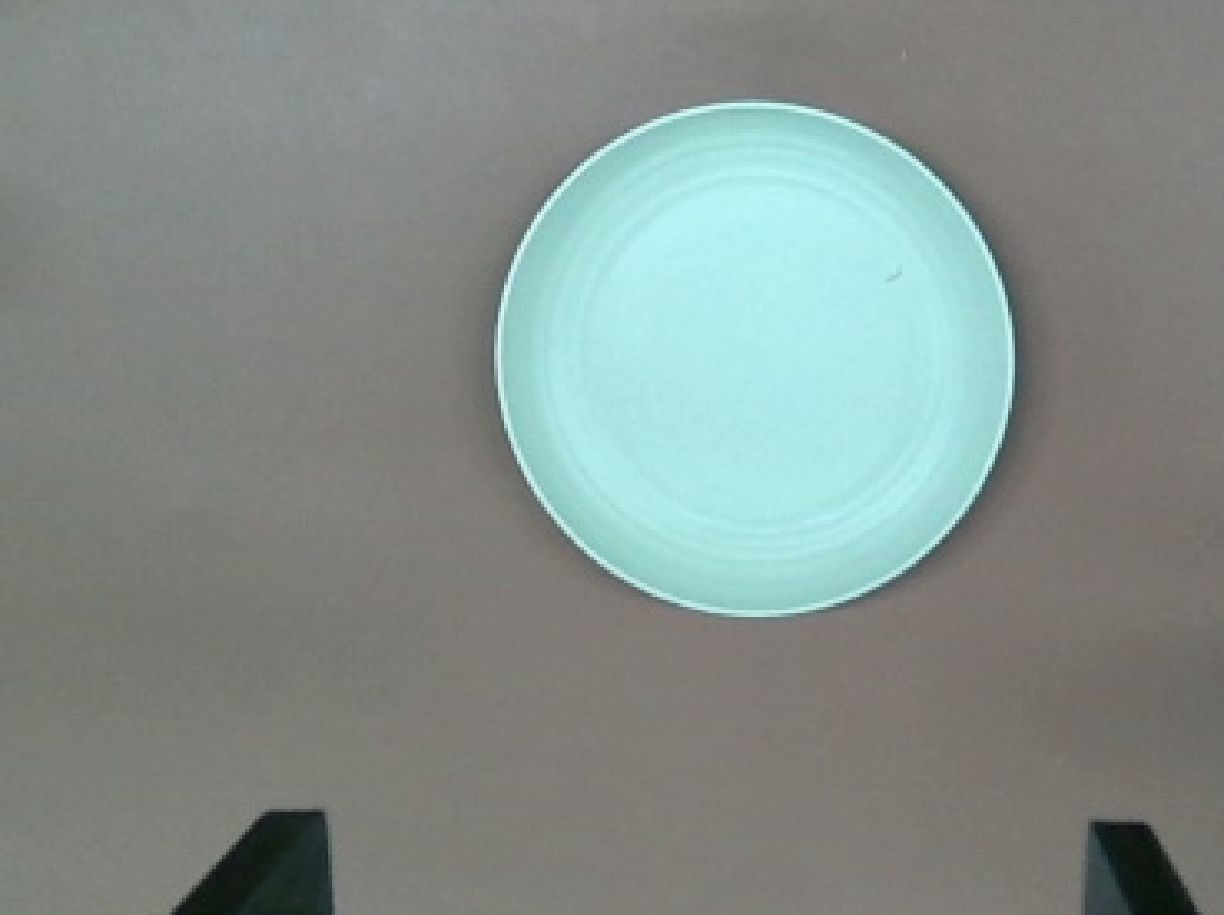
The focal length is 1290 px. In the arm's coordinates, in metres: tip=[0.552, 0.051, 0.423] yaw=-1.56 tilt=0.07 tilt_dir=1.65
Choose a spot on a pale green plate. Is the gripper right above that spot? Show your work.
Pale green plate: pixel (754, 359)
Where the gripper would land: (840, 400)
Offset right in the image ~ -0.038 m
Offset up in the image ~ 0.018 m
Image right, in the arm's axes = (cos(yaw), sin(yaw)) = (cos(-1.56), sin(-1.56)) = (0.011, -1.000)
Image up, in the arm's axes = (-sin(yaw), cos(yaw)) = (1.000, 0.011)
Move = offset right * image right + offset up * image up = -0.038 * (0.011, -1.000) + 0.018 * (1.000, 0.011) = (0.018, 0.038) m
Goal = tip + move = (0.552, 0.051) + (0.018, 0.038) = (0.570, 0.089) m
Length of the move = sqrt(0.018**2 + 0.038**2) = 0.042 m
Lined up (within 0.02 m)? 0.042 >= 0.02, so no
